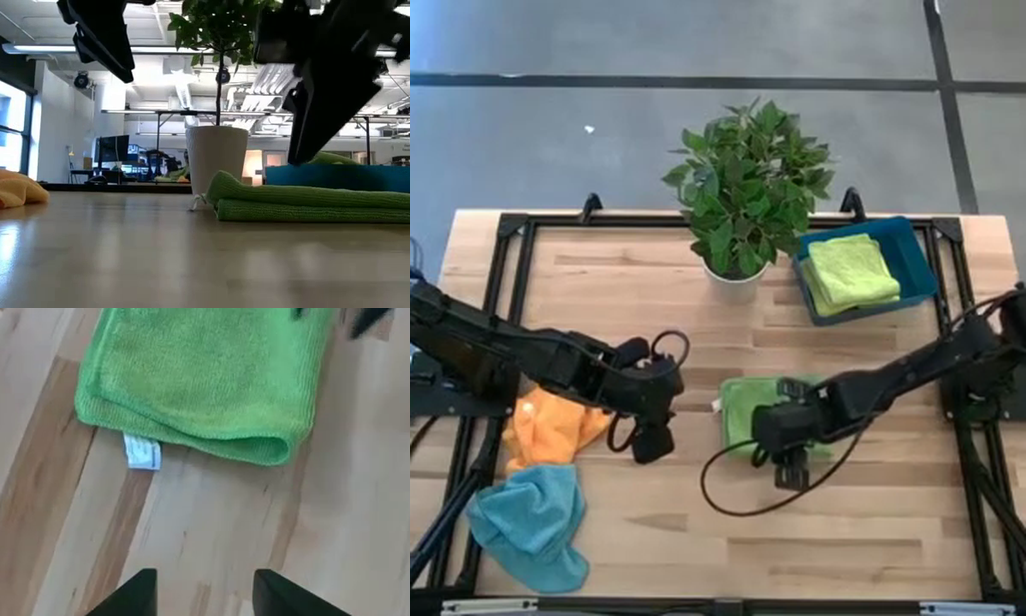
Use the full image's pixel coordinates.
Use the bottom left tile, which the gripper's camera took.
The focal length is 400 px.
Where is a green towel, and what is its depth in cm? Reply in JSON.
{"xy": [202, 369], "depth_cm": 27.5}
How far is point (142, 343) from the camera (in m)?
0.270
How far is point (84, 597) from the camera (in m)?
0.246
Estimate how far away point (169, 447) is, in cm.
26.5
